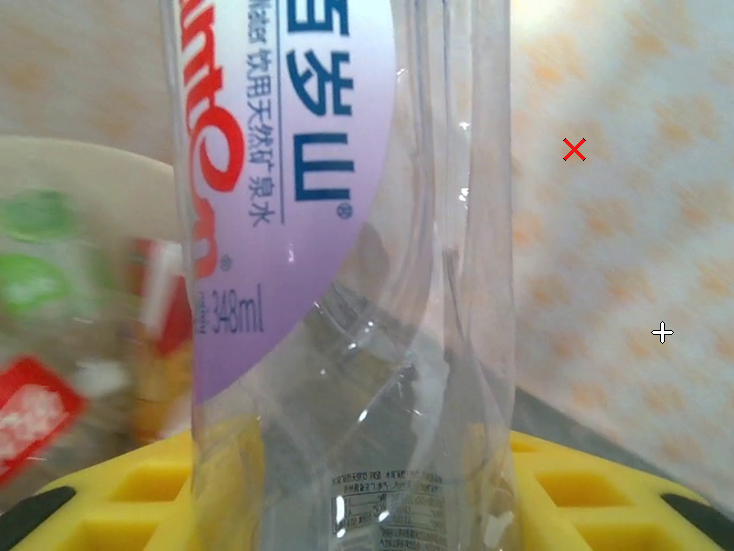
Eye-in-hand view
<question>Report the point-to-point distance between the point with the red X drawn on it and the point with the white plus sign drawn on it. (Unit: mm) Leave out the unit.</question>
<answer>263</answer>
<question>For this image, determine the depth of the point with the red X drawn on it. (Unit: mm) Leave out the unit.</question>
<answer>501</answer>
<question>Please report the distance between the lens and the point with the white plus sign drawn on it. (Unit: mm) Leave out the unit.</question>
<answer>564</answer>
